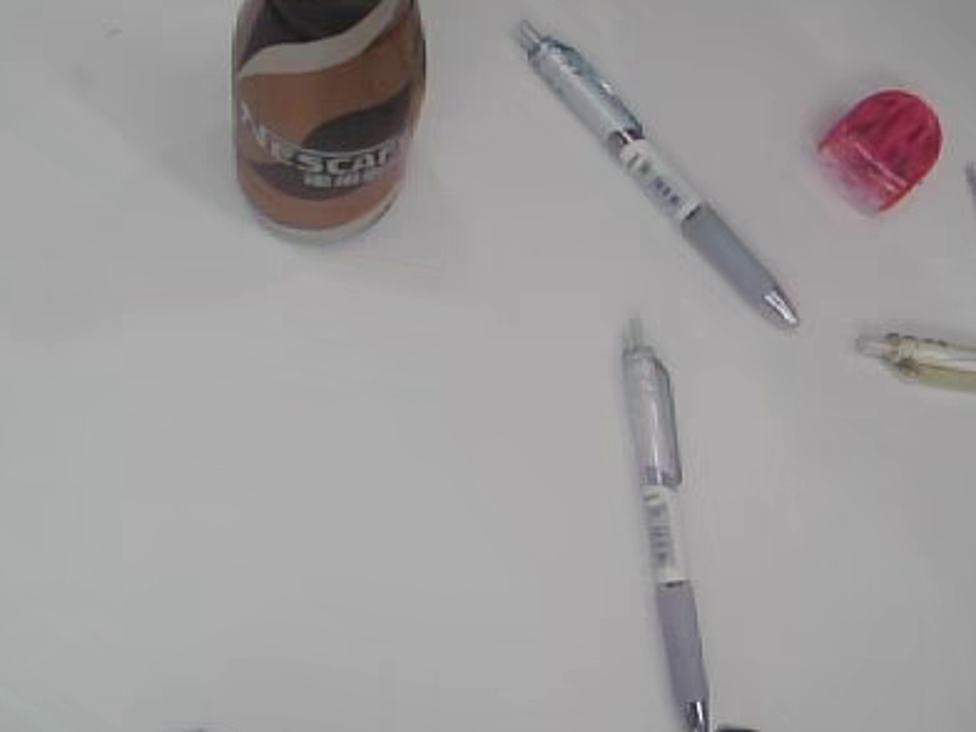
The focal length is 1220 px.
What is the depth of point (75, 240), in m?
0.411
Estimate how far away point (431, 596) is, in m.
0.403
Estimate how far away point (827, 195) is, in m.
0.462
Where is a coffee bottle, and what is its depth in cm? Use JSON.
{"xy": [327, 58], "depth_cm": 32.5}
